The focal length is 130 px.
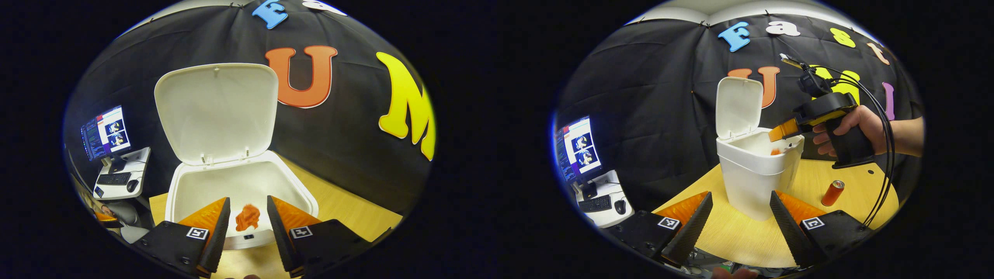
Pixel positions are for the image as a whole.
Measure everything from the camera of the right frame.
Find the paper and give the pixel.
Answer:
[775,152]

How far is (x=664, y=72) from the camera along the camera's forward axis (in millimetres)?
541

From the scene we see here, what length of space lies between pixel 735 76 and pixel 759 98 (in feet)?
1.306

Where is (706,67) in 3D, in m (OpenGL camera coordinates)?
(-0.259, 0.583, -0.660)

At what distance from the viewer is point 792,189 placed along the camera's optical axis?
46.6 centimetres

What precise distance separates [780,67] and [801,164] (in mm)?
641

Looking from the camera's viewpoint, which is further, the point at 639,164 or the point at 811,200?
the point at 639,164

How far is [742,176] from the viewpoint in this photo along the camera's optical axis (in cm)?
27.7

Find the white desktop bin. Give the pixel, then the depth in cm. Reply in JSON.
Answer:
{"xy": [753, 182], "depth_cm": 26.0}

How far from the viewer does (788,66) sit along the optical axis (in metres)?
0.524

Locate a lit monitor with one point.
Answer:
(577, 148)

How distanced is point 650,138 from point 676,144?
0.182m

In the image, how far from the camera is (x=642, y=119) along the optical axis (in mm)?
537

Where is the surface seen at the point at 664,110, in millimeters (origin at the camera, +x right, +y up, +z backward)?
(-494, 229, -624)

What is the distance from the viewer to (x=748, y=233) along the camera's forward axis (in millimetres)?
269

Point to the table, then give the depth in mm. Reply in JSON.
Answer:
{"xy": [730, 236], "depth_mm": 257}

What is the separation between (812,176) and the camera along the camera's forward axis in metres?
0.541

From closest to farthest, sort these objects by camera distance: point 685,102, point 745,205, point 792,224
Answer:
point 792,224 < point 745,205 < point 685,102

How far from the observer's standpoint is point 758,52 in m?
0.545

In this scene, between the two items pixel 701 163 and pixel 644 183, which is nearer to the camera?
pixel 644 183

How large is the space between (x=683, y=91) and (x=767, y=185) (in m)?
0.798

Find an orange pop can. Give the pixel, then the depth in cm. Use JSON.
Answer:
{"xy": [833, 192], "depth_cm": 31.1}
